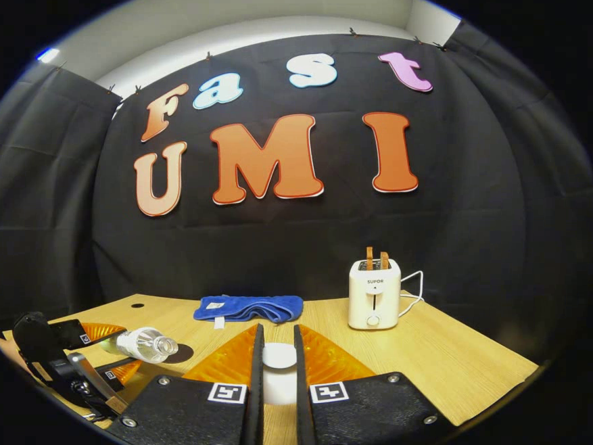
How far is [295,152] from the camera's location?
637 mm

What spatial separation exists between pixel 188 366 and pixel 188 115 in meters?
0.99

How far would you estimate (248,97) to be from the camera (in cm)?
68.3

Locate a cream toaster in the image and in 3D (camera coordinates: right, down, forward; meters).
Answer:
(374, 295), at (0.171, 0.174, 0.419)

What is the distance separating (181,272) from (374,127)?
0.88 meters

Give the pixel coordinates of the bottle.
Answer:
[145, 344]

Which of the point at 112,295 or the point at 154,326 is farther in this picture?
the point at 112,295

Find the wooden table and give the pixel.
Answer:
[450, 360]

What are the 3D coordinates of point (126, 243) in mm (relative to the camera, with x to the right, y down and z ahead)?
(-738, 96, 725)

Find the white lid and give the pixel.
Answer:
(278, 356)

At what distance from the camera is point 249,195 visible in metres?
0.67

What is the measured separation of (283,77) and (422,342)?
102.0 centimetres

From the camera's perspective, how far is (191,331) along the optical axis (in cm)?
46.4

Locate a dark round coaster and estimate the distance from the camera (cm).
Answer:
[183,353], 34.8 cm

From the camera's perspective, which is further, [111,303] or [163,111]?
[163,111]

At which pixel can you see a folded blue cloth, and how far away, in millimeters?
(249, 308), 563 millimeters

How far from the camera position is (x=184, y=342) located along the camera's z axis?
397 millimetres

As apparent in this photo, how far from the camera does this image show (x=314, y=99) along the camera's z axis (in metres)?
0.63

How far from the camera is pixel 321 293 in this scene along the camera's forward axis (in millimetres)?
669

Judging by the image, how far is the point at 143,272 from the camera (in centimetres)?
71.6

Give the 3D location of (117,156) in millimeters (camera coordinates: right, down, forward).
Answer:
(-921, -411, 784)

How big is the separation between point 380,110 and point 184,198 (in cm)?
76.1

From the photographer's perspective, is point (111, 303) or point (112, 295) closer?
point (111, 303)
